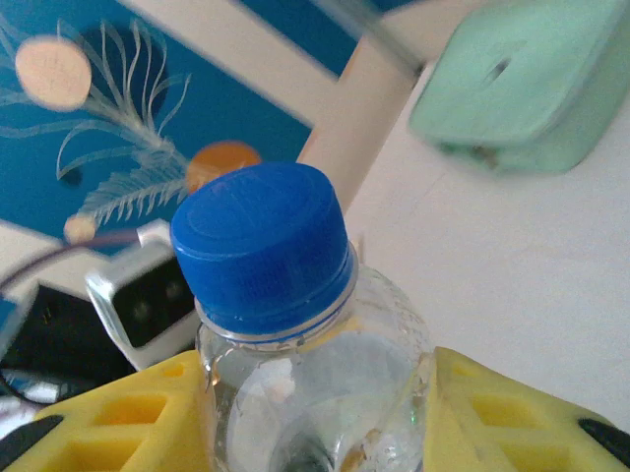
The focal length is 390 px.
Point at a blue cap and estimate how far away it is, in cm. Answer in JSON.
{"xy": [259, 236], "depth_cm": 7.0}
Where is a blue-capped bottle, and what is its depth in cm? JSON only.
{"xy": [313, 346], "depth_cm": 7.7}
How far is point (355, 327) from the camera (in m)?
0.080
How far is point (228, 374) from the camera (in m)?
0.081
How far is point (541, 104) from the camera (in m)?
0.435
